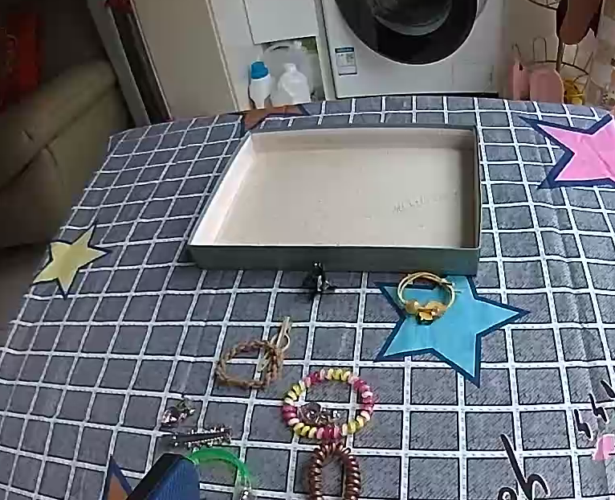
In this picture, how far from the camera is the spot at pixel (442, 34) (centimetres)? 133.8 cm
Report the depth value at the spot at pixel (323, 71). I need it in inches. 66.7 in
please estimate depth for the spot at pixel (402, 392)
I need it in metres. 0.376 m
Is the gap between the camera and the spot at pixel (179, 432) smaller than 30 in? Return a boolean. true
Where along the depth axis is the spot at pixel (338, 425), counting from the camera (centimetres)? 36.6 cm
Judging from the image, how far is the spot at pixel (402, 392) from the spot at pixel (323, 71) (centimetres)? 151.9 cm
